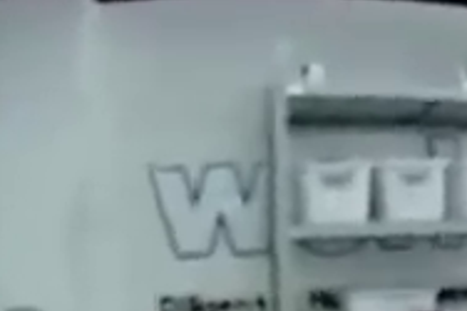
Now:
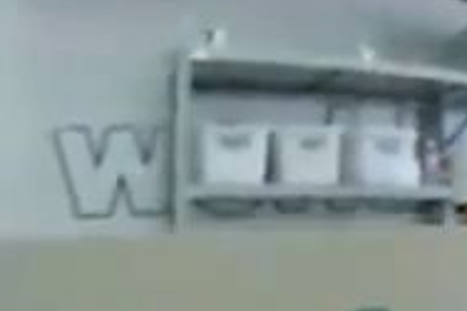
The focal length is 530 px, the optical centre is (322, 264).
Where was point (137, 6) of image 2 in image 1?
[228, 41]
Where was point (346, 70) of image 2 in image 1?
[445, 101]
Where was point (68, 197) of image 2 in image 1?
[166, 236]
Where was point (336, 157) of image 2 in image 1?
[441, 192]
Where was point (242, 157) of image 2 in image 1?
[345, 196]
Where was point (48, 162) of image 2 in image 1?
[144, 202]
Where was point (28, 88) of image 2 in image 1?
[120, 127]
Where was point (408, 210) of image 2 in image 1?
out of view
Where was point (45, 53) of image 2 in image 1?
[136, 92]
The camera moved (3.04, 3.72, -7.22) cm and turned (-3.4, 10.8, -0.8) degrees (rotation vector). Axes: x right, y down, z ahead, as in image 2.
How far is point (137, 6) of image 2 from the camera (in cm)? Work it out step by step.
Same point in image 1: (228, 41)
Lens distortion: too large to triangulate
Depth ≈ 238.2 cm
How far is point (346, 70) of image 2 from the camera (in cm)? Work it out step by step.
Same point in image 1: (445, 101)
Lens distortion: too large to triangulate
Depth ≈ 229.3 cm
